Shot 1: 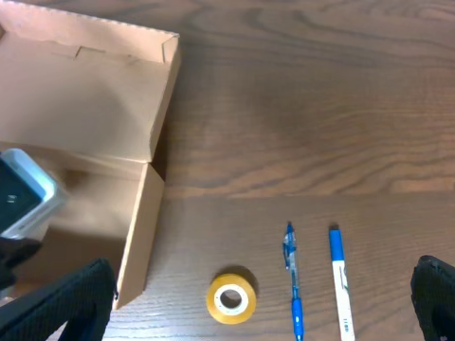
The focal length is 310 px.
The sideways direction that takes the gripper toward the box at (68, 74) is left.
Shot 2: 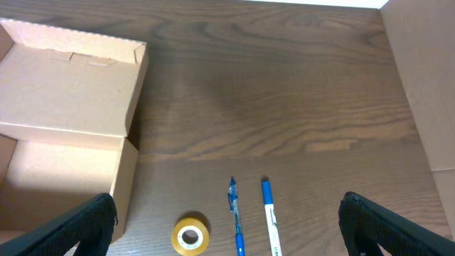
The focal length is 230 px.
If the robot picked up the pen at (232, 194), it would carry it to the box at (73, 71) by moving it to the left in the frame.
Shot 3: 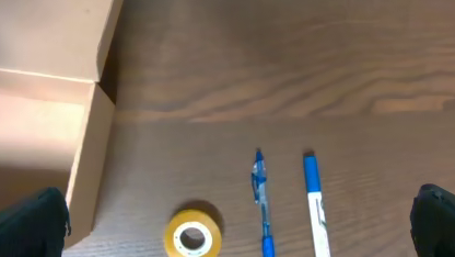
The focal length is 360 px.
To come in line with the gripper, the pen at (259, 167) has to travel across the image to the left.
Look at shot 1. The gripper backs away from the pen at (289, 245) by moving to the left.
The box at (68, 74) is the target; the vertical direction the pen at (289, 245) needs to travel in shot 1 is up.
